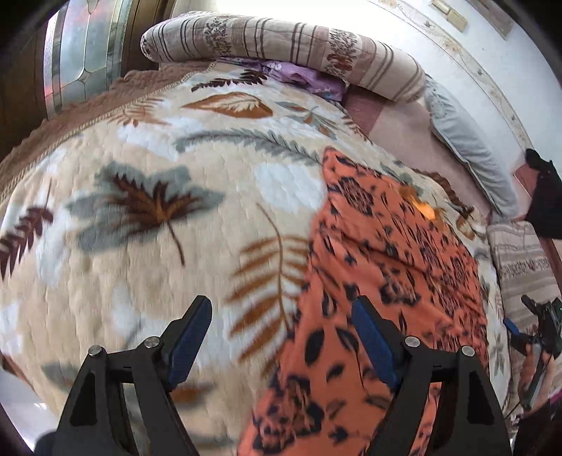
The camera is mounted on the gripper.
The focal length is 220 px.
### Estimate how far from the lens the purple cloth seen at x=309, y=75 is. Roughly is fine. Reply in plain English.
The purple cloth seen at x=309, y=75 sits 40 centimetres from the camera.

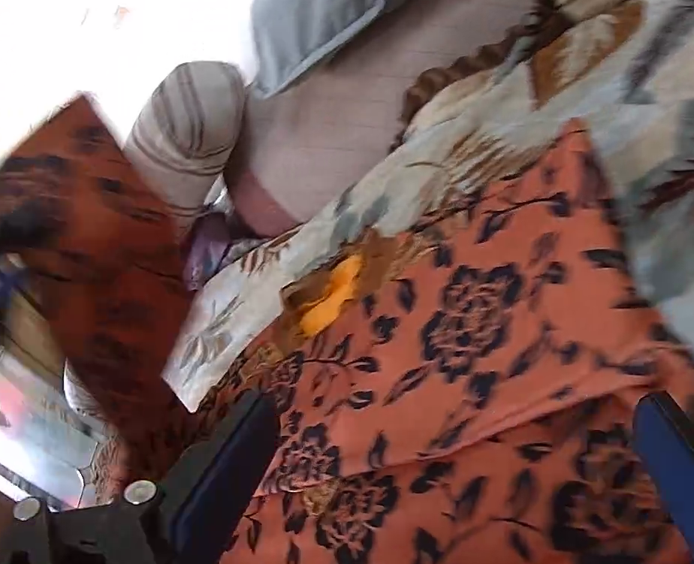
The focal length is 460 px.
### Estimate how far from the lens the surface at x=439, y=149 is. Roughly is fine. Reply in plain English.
The surface at x=439, y=149 sits 45 centimetres from the camera.

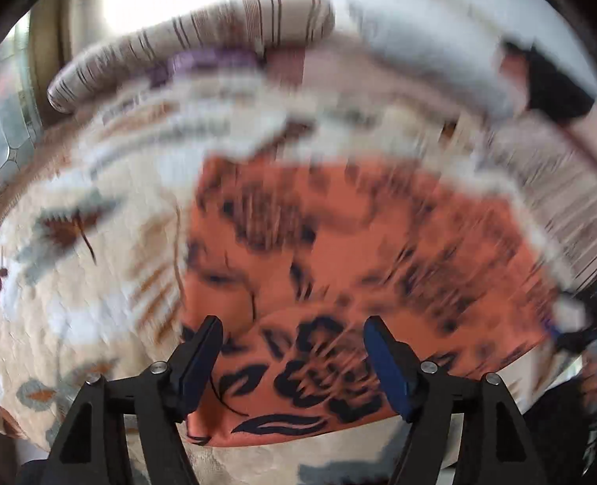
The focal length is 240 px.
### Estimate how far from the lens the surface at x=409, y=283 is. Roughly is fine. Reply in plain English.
The surface at x=409, y=283 sits 18 centimetres from the camera.

